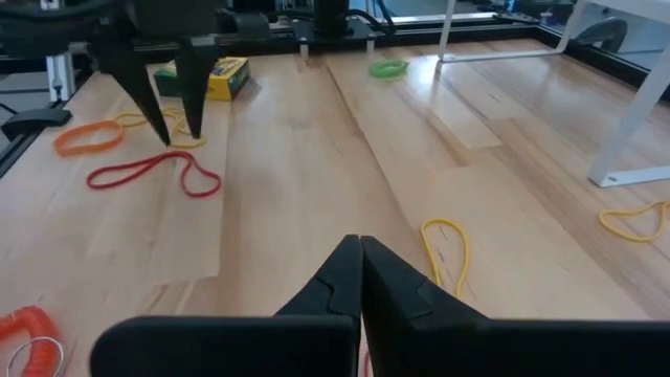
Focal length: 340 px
The surface at (398, 50) nearer to the lens than the surface at (94, 284)? Reply YES or NO.
NO.
Give me the range from the camera to the surface at (561, 123). (in cm) Reply in plain English.
The camera sees the surface at (561, 123) at a depth of 37.4 cm.
Estimate depth: the surface at (196, 293). (in cm) Reply in plain English.
The camera sees the surface at (196, 293) at a depth of 20.9 cm.
